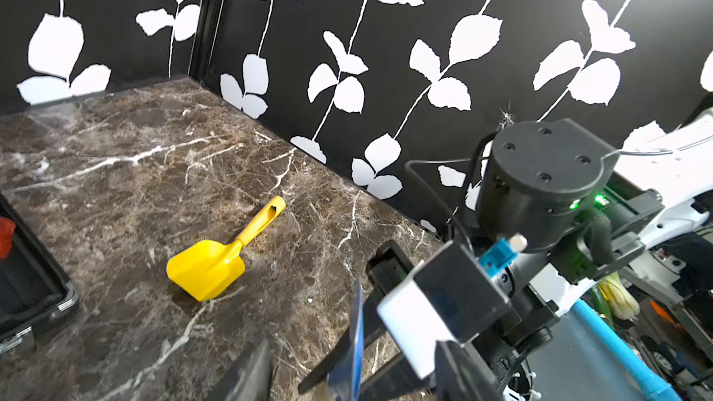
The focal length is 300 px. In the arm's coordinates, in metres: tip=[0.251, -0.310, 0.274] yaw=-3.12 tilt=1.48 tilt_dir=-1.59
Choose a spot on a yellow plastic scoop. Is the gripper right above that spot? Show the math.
Yellow plastic scoop: pixel (209, 269)
Where the gripper would land: below the picture
Offset right in the picture ≈ -0.082 m
Offset up in the picture ≈ 0.201 m
Picture right, in the arm's axes = (cos(yaw), sin(yaw)) = (cos(-3.12), sin(-3.12)) = (-1.000, -0.022)
Picture up, in the arm's axes = (-sin(yaw), cos(yaw)) = (0.022, -1.000)
Move = offset right × picture right + offset up × picture up = -0.082 × (-1.000, -0.022) + 0.201 × (0.022, -1.000) = (0.086, -0.199) m
Goal = tip + move = (0.251, -0.310) + (0.086, -0.199) = (0.337, -0.509) m
Length of the move = √(0.086² + (-0.199)²) = 0.217 m
Lined up (within 0.02 m)? 0.217 ≥ 0.02, so no
